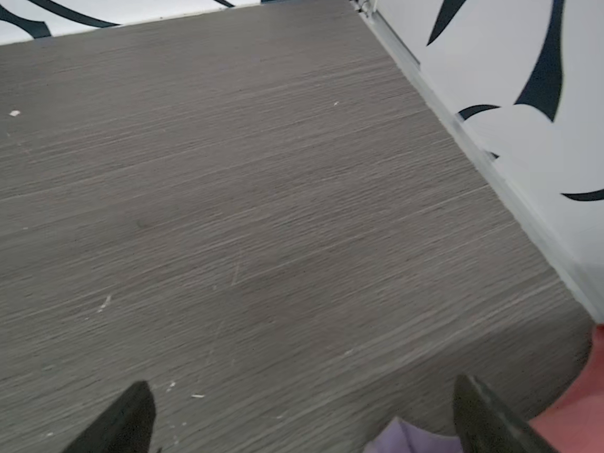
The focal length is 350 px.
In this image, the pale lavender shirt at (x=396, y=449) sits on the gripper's right.
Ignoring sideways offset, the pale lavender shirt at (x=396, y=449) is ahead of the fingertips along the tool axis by 5.5 centimeters.
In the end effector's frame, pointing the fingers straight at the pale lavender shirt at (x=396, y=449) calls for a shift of 5.2 centimeters right and 12.8 centimeters down.
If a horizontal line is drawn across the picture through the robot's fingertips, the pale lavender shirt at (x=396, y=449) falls below it.
